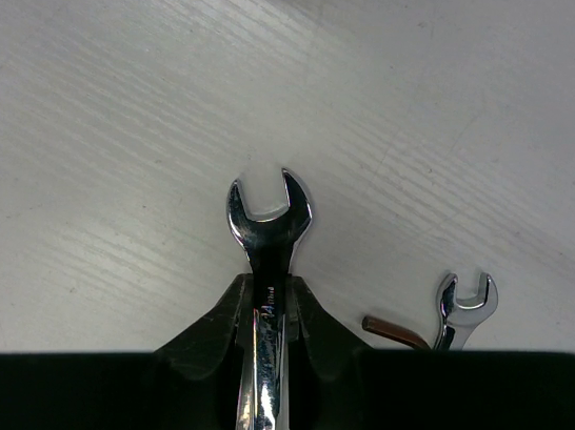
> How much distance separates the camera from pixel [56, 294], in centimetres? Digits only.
14.7
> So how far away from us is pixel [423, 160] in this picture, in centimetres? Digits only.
14.1
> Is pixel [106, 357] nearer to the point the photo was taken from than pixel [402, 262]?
yes
